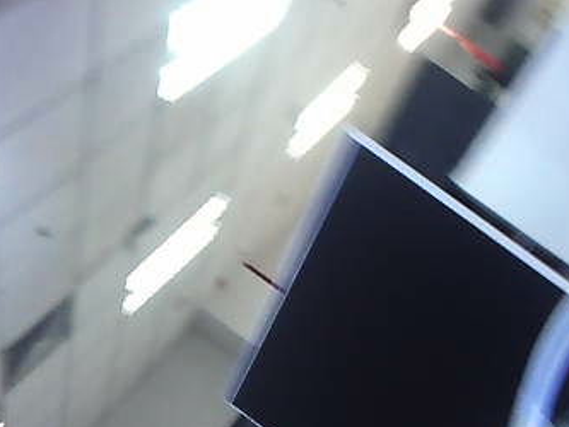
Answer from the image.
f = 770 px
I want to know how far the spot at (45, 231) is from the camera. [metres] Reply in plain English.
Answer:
Somewhere near 4.01 meters.
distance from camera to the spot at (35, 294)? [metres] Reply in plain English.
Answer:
Estimated at 4.30 meters.
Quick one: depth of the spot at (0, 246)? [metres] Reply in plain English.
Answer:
Depth: 3.77 meters.
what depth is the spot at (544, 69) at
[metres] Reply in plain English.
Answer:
That's 0.78 meters.
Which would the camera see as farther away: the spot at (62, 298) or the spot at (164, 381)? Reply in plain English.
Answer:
The spot at (164, 381) lies farther out.
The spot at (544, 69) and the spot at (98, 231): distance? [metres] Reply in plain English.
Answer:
~3.89 meters
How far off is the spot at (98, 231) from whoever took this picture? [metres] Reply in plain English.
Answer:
The spot at (98, 231) sits about 4.44 meters away.
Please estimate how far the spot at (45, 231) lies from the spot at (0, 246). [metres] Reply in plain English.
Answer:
It's about 0.28 meters.
